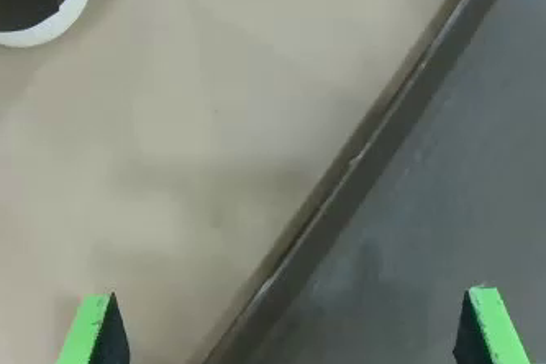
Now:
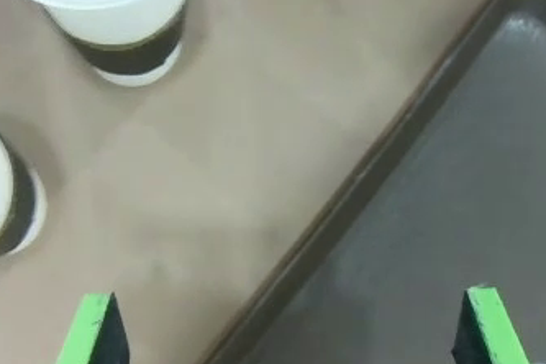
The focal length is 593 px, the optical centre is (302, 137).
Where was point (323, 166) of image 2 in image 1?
[303, 143]
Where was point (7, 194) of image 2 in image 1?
out of view
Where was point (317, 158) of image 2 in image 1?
[293, 131]
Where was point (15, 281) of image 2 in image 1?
out of view
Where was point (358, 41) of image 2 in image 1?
out of view
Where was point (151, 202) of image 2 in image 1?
[61, 209]
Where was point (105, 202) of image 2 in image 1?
[0, 213]
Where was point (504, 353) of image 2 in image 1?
on the gripper
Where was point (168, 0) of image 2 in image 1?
out of view
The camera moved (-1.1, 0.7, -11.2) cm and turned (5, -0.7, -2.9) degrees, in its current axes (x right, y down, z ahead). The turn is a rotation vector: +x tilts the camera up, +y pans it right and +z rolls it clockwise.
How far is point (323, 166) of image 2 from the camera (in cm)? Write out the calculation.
Match in image 1: (303, 143)
Lens distortion: small
With the camera's turn undone = (303, 143) rotated by (-5, 0.7, 2.9) degrees = (309, 195)
Disparity in y = 195 − 166 = 29 px
Pixels from centre = 195 − 137 = 58 px
Depth = (focal length × move down − pixels from centre × move ahead) / disparity = (593 × 0.7 − 58 × (-11.2)) / 29 = (415.1 − (-649.6)) / 29 = 1064.7 / 29 = 36.7 cm
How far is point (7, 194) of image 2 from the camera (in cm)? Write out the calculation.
Match in image 1: out of view, so can't triangulate
Estimated depth ≈ 24.1 cm
